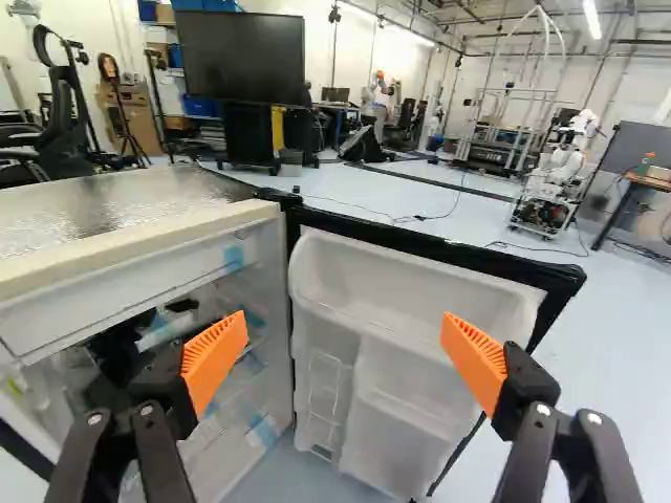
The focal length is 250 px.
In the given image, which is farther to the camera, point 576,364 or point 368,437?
point 576,364

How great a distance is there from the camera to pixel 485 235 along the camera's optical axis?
8.575ft

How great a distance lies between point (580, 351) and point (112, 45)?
5817mm

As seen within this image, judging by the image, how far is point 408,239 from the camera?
37.7 centimetres

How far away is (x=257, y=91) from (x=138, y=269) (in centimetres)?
350.2

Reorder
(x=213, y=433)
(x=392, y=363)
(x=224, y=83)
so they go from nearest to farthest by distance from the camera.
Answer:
(x=392, y=363) → (x=213, y=433) → (x=224, y=83)

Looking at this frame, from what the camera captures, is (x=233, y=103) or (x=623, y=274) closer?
(x=623, y=274)

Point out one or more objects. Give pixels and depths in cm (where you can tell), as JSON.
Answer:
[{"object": "door", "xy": [394, 347], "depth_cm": 43.4}, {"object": "fridge cabinet", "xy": [136, 267]}]

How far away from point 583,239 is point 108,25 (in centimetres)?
638.8

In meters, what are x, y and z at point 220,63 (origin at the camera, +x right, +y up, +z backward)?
(-1.449, 2.316, -2.822)

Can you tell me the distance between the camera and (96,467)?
83 mm

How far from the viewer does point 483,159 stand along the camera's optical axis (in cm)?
529.5

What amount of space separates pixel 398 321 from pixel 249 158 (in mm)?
3924

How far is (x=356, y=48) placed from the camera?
19.704 feet

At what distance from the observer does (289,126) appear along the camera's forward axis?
4162 millimetres

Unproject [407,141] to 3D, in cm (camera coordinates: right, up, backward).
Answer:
(189.5, 379.4, -774.5)

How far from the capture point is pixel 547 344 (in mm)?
1359

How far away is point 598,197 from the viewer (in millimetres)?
2692
